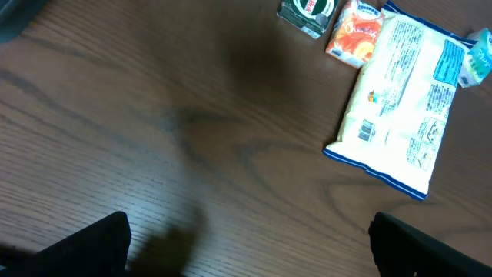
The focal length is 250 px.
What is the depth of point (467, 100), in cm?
38.4
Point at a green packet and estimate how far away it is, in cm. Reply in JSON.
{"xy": [308, 14], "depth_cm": 29.0}
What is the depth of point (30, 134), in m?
0.237
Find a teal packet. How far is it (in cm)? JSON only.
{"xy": [477, 62], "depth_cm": 34.4}
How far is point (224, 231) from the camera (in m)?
0.277
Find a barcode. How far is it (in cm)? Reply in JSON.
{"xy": [366, 134], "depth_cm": 29.4}
